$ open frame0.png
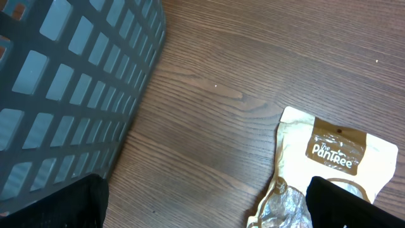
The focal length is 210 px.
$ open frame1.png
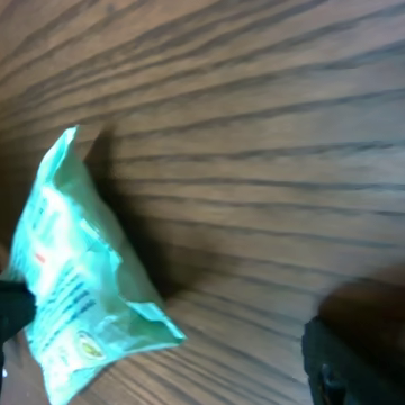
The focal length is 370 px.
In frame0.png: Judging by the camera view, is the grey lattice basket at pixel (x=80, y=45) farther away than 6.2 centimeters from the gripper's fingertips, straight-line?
Yes
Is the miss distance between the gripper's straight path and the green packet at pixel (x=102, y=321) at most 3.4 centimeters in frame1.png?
Yes
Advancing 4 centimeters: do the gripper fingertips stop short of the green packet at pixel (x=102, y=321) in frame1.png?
No
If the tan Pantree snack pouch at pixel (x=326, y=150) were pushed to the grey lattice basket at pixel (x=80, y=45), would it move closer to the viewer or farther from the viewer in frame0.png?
Closer
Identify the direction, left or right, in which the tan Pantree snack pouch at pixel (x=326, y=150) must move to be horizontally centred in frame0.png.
Left
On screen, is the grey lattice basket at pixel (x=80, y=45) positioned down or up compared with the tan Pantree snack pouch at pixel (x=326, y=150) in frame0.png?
Up
